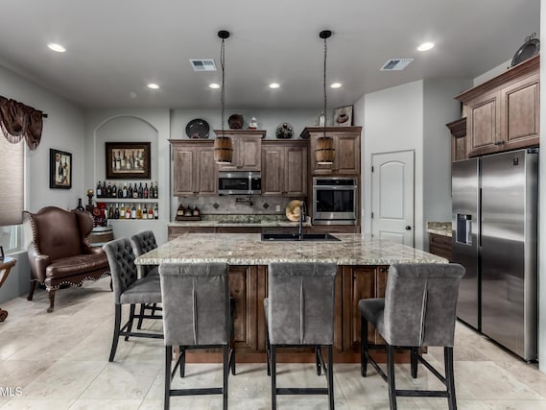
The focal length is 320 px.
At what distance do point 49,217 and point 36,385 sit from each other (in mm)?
2586

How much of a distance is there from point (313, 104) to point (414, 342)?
4.35 meters

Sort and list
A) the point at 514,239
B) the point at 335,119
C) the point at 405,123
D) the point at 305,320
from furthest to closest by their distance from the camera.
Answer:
the point at 335,119 > the point at 405,123 > the point at 514,239 > the point at 305,320

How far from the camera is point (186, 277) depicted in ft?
5.86

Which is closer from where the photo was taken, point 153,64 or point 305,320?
point 305,320

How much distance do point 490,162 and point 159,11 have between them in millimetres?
3197

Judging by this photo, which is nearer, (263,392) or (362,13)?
(263,392)

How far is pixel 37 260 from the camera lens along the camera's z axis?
3.65 m

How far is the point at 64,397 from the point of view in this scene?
6.63ft

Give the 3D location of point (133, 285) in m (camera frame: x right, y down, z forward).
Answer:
(-1.12, 0.65, 2.52)

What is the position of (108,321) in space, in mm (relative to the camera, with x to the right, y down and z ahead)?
(-1752, 1237, 3325)

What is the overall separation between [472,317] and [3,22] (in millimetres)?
5231

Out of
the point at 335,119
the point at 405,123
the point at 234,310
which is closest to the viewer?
the point at 234,310

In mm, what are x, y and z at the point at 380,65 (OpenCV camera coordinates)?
(1303, -1695, 3929)

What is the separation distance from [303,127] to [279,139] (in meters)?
0.61

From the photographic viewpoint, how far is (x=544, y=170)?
2437 millimetres

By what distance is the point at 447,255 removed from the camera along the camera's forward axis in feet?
12.4

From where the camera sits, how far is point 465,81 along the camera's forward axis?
14.5ft

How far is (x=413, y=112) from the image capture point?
14.8ft

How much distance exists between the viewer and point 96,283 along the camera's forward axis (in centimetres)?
476

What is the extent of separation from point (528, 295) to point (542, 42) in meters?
1.92

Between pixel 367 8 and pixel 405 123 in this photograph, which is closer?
pixel 367 8

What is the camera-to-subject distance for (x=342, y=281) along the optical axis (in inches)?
96.4
